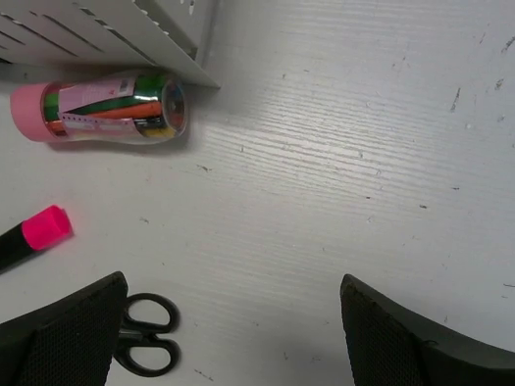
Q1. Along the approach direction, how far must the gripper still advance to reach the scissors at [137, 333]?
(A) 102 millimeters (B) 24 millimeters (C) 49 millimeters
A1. (C)

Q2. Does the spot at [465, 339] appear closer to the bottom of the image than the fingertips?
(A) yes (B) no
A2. (A)

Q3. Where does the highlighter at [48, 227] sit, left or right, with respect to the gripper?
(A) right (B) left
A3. (B)

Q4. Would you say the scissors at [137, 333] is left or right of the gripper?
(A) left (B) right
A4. (A)

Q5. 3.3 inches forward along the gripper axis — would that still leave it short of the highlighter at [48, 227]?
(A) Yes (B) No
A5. (A)

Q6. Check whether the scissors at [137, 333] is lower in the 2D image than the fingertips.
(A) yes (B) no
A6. (A)

